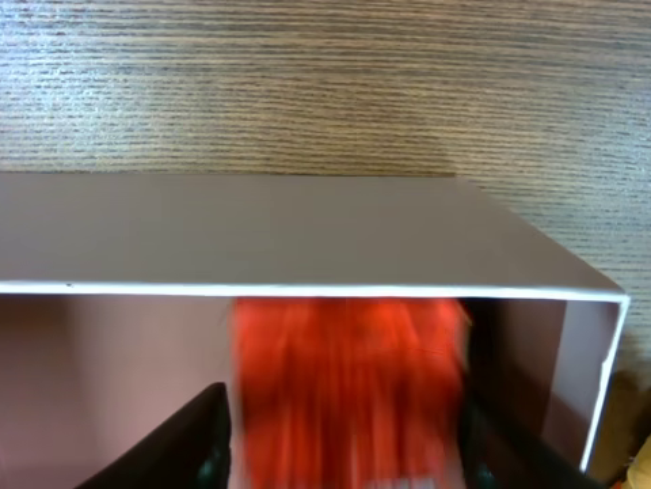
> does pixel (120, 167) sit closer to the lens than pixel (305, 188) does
No
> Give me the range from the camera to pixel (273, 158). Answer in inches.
Roughly 6.0 inches
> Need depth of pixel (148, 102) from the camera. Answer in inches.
Roughly 5.8 inches
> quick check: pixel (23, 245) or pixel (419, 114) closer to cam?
Pixel (23, 245)
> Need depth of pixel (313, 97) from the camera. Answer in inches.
Roughly 5.7 inches
